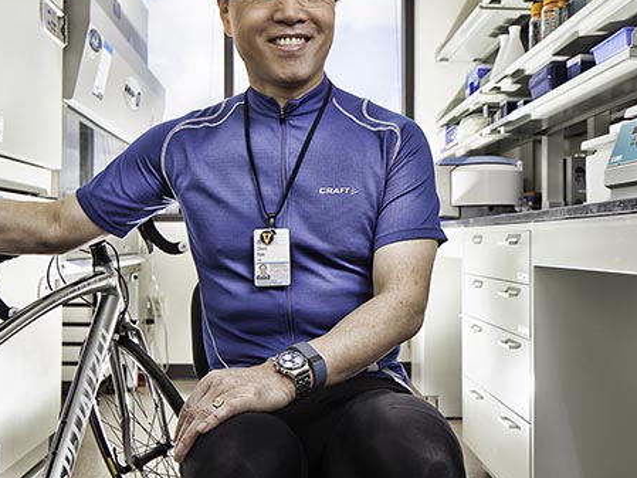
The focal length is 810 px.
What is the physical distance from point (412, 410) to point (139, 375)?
3.37 feet

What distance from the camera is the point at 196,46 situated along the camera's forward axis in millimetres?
5013

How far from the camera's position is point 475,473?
2.81 metres

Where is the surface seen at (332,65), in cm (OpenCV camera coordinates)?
(9, -107, 501)

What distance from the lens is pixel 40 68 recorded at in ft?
7.81

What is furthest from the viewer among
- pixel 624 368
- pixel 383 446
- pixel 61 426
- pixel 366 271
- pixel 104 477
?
pixel 104 477

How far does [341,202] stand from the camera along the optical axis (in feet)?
3.77

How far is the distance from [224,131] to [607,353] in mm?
1344

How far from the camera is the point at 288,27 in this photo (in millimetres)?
1162

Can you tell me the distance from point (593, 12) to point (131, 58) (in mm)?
1921

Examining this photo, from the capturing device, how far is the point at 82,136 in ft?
10.3

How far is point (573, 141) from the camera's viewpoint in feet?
12.3

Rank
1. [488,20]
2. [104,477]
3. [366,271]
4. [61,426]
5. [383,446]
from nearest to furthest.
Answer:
[383,446] → [366,271] → [61,426] → [104,477] → [488,20]

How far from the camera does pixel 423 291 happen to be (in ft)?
3.64

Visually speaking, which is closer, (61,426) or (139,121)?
(61,426)

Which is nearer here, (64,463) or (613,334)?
(64,463)

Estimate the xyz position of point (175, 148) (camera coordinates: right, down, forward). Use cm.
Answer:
(-21, -14, 121)

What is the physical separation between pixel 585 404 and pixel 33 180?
66.5 inches

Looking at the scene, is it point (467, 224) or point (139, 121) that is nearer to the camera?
point (467, 224)

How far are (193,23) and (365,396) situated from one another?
4.33 m

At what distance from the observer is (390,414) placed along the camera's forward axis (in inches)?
36.6

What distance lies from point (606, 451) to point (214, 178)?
143 cm

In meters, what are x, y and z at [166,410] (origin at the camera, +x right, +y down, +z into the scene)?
(-0.35, 0.40, 1.89)
